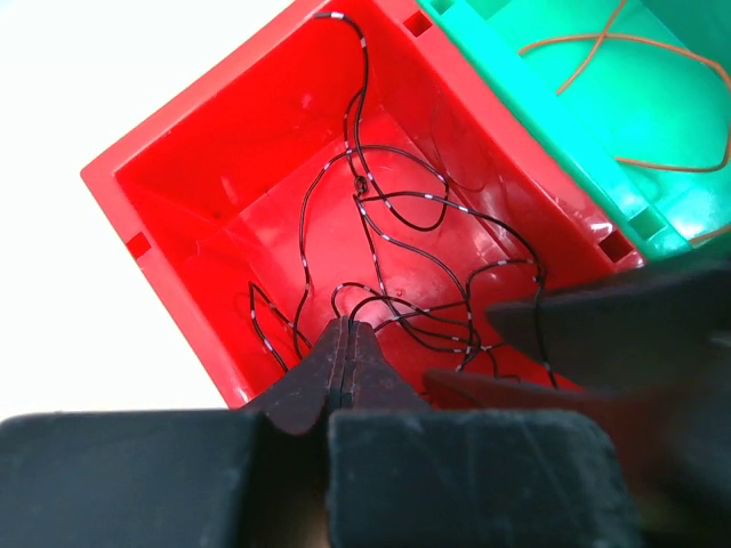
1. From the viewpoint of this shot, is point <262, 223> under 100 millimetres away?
No.
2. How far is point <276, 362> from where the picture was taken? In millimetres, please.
The depth is 162 millimetres.
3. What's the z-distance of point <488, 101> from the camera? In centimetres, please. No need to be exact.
Somewhere near 13 centimetres.
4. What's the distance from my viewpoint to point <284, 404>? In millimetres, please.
80 millimetres, roughly.
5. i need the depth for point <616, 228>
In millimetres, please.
I'd say 120 millimetres.
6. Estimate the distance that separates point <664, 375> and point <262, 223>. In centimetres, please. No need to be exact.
~17 centimetres
